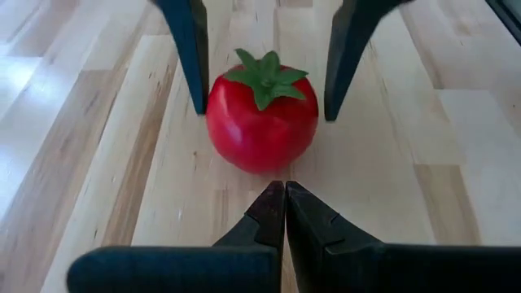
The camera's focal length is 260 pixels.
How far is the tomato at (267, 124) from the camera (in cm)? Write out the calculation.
True span ≈ 6.0 cm
Edge pixels: (206, 123), (315, 126)
Apparent span = sqrt((315 - 206)^2 + (126 - 123)^2) = 109 px
Distance from the camera = focal length * true span / apparent span = 260 * 6.0 / 109 = 14.3 cm
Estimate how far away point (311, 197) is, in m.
0.09
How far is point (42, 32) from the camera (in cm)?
26.8
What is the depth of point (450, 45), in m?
0.24
